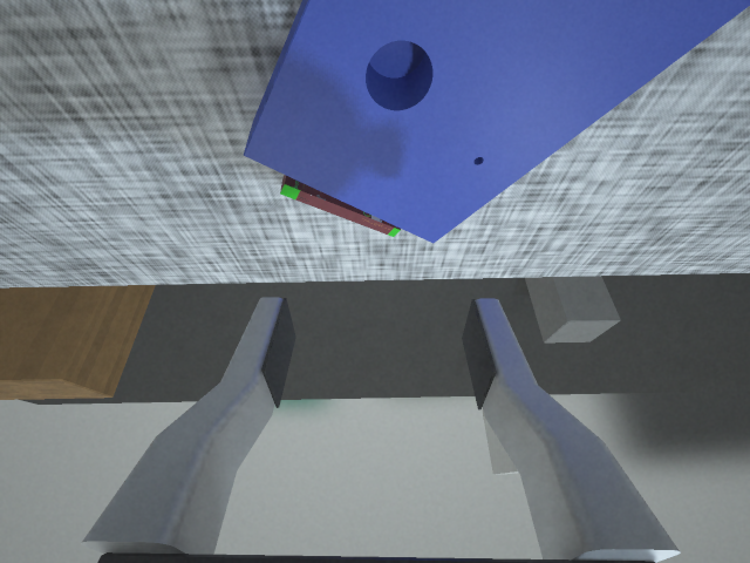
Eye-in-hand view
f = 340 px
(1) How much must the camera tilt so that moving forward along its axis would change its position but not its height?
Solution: Around 32°.
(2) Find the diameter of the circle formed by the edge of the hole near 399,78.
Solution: Around 2.8 centimeters.
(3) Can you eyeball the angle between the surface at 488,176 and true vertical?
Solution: Around 90°.
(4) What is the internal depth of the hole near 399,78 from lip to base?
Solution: Around 2.7 centimeters.
